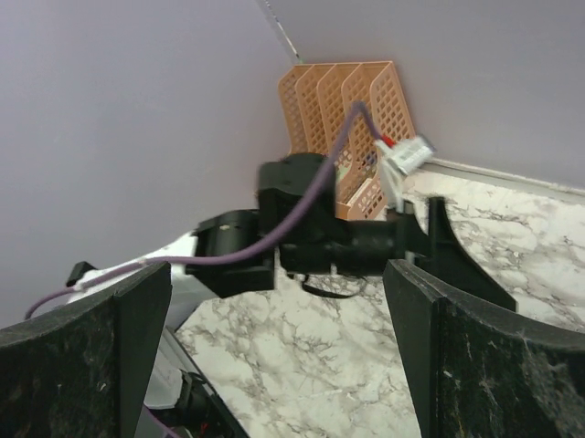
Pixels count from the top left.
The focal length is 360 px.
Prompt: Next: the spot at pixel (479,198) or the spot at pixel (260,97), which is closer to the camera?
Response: The spot at pixel (479,198).

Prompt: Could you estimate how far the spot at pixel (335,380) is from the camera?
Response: 66.0cm.

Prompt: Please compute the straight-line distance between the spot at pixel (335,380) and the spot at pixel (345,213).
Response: 35.3cm.

